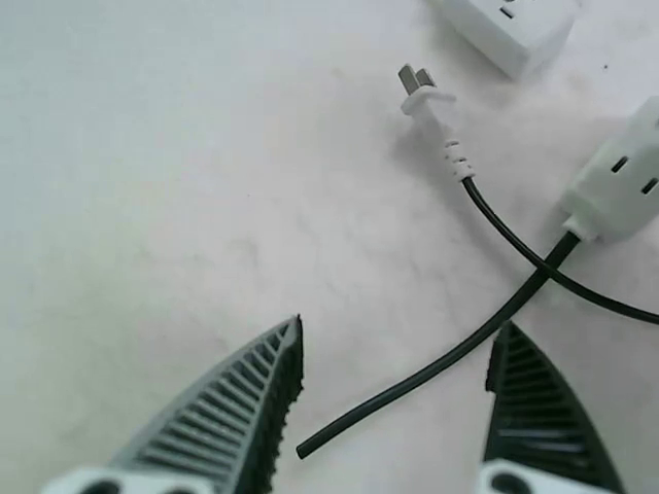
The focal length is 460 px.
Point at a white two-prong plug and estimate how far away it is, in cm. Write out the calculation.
Location: (430, 108)
Edge pixels: (423, 133), (456, 107)
Size in pixels = sqrt((456 - 423)^2 + (133 - 107)^2) = 42 px
Physical size ≈ 1.8 cm
Depth = focal length * physical size / size in pixels = 460 * 1.8 / 42 = 19.7 cm
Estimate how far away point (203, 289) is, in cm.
20.5
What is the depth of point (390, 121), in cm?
20.8
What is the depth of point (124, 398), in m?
0.20
